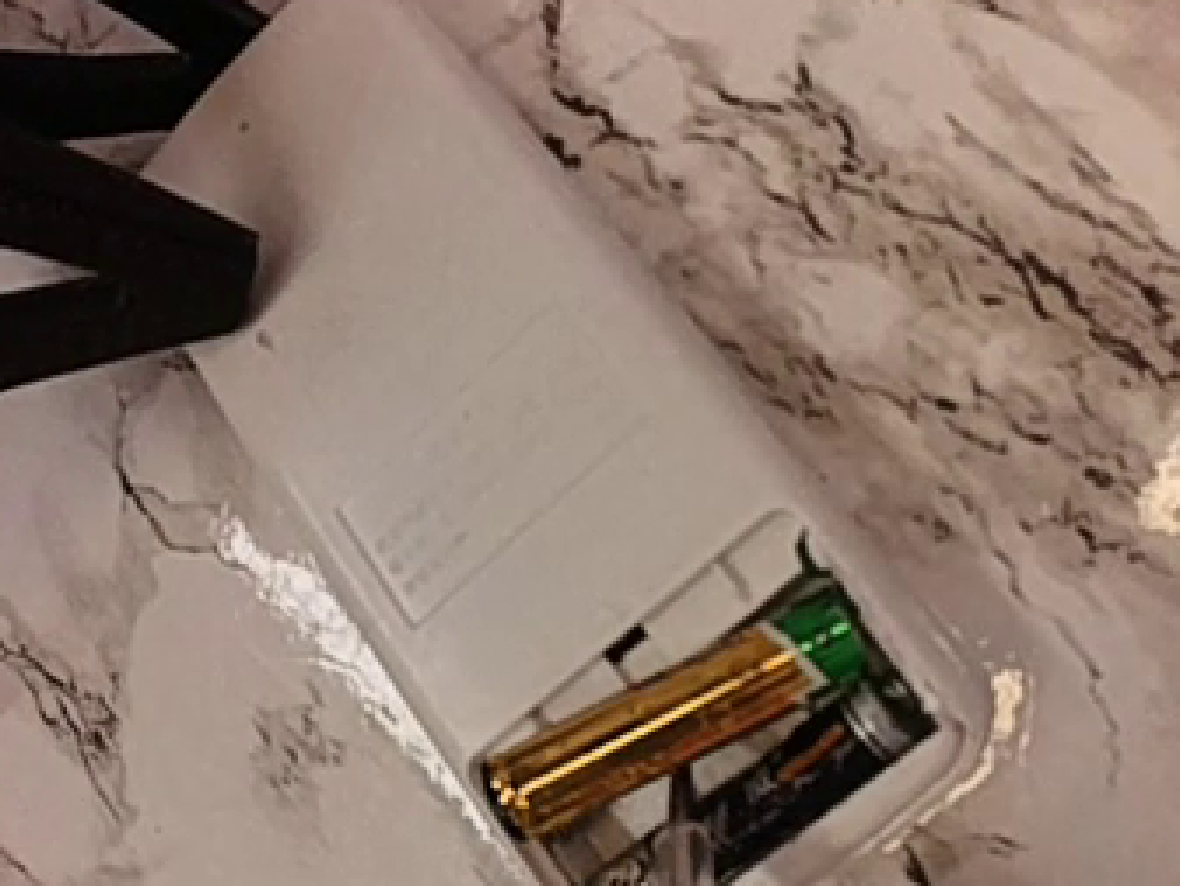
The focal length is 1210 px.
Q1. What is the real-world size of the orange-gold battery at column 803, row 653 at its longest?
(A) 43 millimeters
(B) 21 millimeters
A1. (A)

